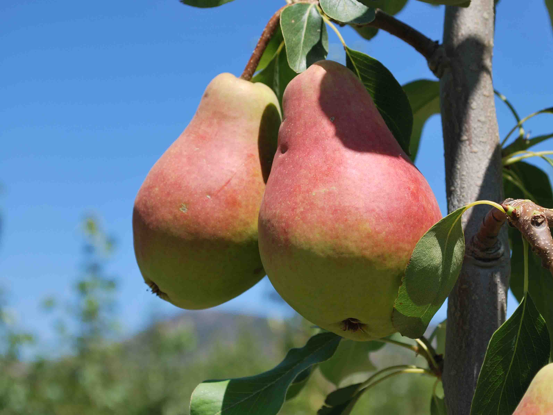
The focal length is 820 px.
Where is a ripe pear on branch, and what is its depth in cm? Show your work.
Location: (341, 206)
Opposite edges: (329, 60), (353, 339)
Span in the image = sqrt((353 - 329)**2 + (339 - 60)**2) = 280 px
Real span ~ 10.1 cm
Distance from the camera = focal length * real span / span in the image = 820 * 10.1 / 280 = 29.6 cm
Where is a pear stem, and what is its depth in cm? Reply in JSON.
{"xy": [547, 255], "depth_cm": 27.3}
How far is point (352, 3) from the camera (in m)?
0.34
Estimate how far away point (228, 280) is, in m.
0.35
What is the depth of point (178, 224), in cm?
33.3
